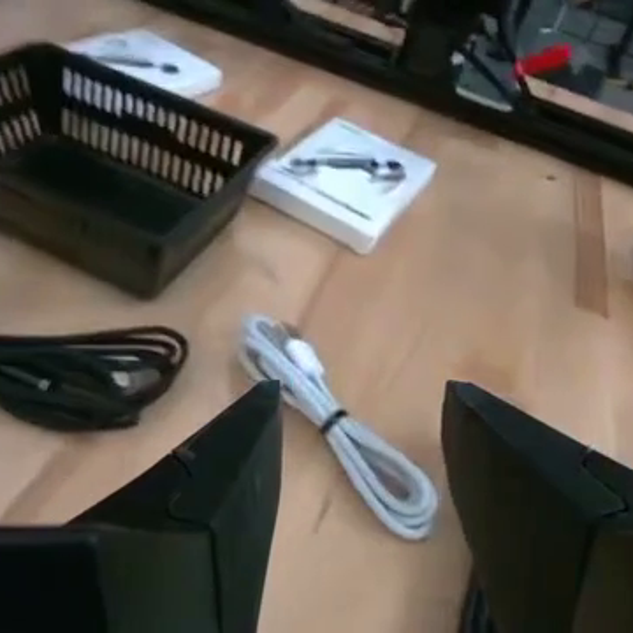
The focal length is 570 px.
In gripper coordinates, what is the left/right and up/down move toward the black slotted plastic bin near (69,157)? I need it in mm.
To line the gripper up with the black slotted plastic bin near (69,157) in its own frame, it should move 157 mm left and 24 mm up.

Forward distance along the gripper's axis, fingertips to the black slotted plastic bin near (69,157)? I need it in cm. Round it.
25 cm along the approach axis.

